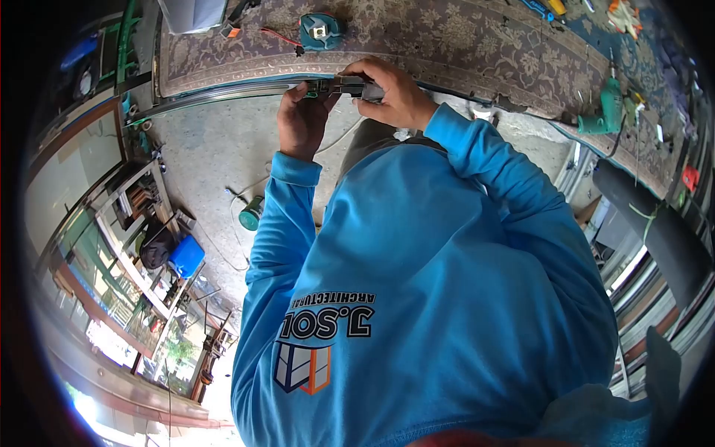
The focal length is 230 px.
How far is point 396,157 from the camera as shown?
0.316 meters

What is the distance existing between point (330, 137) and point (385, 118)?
3.382 feet

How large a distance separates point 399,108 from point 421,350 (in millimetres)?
271

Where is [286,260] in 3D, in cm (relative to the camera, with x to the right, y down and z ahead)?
(-13.4, 5.9, 31.4)

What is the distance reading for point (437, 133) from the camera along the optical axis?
0.945ft

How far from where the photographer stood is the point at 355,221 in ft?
0.872

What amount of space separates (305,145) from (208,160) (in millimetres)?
1602

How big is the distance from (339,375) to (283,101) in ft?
0.975

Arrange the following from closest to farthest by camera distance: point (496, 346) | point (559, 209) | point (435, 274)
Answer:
point (496, 346)
point (435, 274)
point (559, 209)

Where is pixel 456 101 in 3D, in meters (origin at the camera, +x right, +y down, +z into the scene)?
(0.404, -0.614, 1.028)

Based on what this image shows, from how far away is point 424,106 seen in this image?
27.7 centimetres

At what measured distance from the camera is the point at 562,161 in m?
1.124

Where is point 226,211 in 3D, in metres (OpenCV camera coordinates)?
(-1.258, -0.070, 1.598)

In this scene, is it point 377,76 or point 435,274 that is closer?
point 435,274

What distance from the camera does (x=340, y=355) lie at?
0.487ft

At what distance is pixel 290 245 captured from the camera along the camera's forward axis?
1.052ft

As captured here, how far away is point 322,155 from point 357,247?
116.0cm

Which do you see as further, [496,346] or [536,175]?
[536,175]

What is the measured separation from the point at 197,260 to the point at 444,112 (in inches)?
100.72

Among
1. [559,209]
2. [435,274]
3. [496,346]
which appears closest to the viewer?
[496,346]

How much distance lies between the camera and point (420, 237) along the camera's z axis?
233mm

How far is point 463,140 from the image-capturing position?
0.908 feet

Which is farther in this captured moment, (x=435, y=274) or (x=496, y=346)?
(x=435, y=274)
